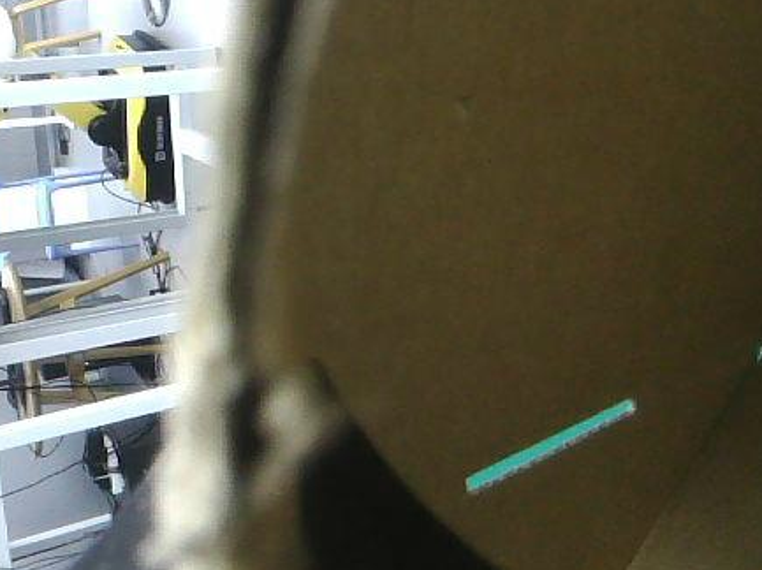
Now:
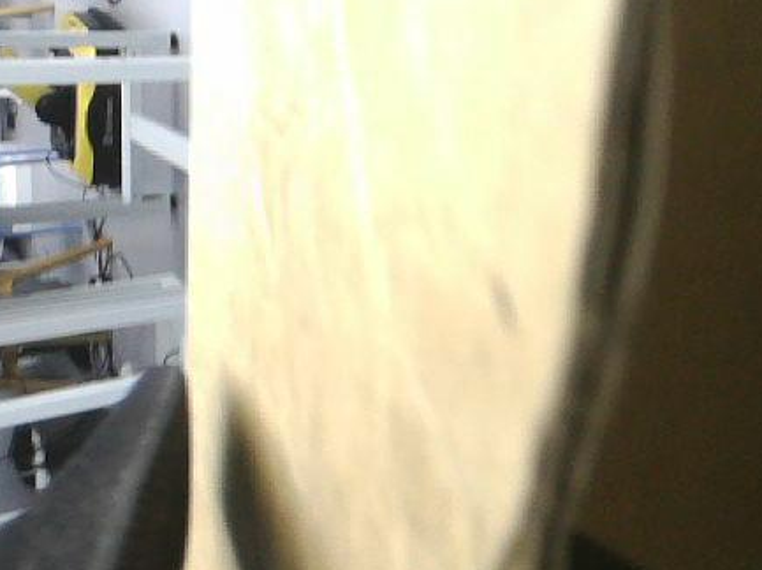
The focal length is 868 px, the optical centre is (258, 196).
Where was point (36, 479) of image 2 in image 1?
[111, 483]
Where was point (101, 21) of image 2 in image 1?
[146, 43]
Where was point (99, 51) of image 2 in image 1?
[146, 69]
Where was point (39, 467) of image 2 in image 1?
[113, 471]
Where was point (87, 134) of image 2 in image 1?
[138, 151]
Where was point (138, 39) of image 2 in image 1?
[183, 56]
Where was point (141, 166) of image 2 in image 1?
[194, 178]
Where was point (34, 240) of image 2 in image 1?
[93, 259]
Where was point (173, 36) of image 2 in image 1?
[217, 50]
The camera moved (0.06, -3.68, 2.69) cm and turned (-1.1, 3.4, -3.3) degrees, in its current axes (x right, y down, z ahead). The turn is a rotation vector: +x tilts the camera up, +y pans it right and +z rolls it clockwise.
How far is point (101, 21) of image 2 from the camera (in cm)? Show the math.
In image 1: (146, 43)
Lens distortion: small
Without the rotation = (146, 43) rotated by (1.1, -3.4, 3.3) degrees = (102, 16)
Parallax in y = 16 - 21 = -5 px, too small to triangulate
Depth by eye ~ 379.8 cm
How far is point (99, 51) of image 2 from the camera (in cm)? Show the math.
In image 1: (146, 69)
Lens distortion: small
Without the rotation = (146, 69) rotated by (1.1, -3.4, 3.3) degrees = (101, 43)
Parallax in y = 43 - 51 = -8 px, too small to triangulate
Depth by eye ~ 341.4 cm
